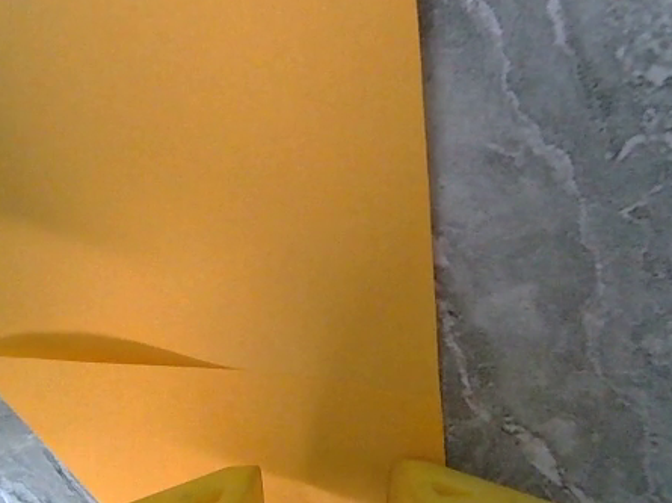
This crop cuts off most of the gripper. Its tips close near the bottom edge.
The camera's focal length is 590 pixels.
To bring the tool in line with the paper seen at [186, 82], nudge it left.
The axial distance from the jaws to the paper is 3 cm.
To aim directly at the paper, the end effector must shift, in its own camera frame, up.
